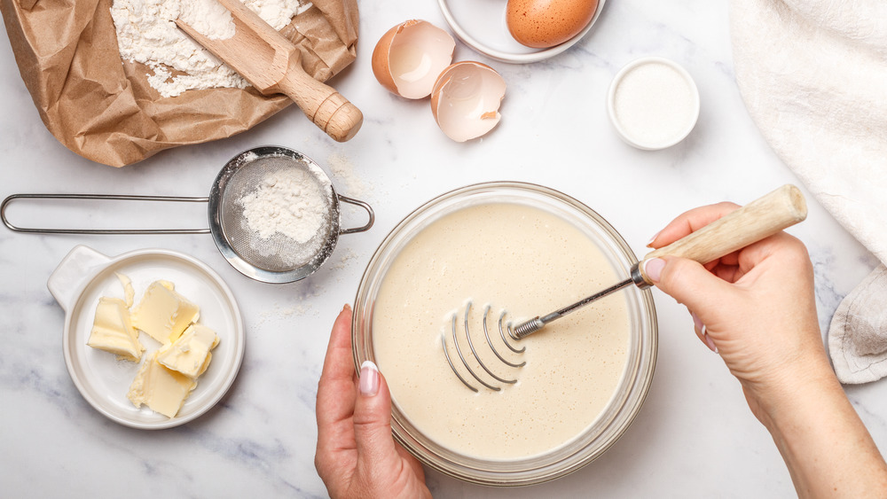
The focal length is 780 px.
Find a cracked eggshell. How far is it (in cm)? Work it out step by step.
Location: (412, 58)
Opposite edges: (381, 84), (445, 31)
Size in the image = √((445 - 381)² + (84 - 31)²) = 83 px
True size ≈ 5.4 cm
Distance from the camera = focal length · true size / size in the image = 780 · 5.4 / 83 = 50.7 cm
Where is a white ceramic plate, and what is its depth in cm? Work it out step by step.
Location: (120, 373)
Opposite edges: (49, 279), (233, 378)
Size in the image = √((233 - 49)² + (378 - 279)²) = 209 px
True size ≈ 13.6 cm
Distance from the camera = focal length · true size / size in the image = 780 · 13.6 / 209 = 50.8 cm
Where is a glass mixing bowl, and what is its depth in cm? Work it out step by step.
Location: (629, 376)
Opposite edges: (448, 192), (581, 466)
Size in the image = √((581 - 448)² + (466 - 192)²) = 305 px
True size ≈ 18.0 cm
Distance from the camera = focal length · true size / size in the image = 780 · 18.0 / 305 = 46.0 cm
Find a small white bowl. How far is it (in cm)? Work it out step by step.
Location: (653, 103)
Opposite edges: (646, 58), (660, 148)
Size in the image = √((660 - 646)² + (148 - 58)²) = 91 px
True size ≈ 5.9 cm
Distance from the camera = focal length · true size / size in the image = 780 · 5.9 / 91 = 50.6 cm
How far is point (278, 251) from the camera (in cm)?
50.3
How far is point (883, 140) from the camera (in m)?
0.489
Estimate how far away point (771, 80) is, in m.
0.498
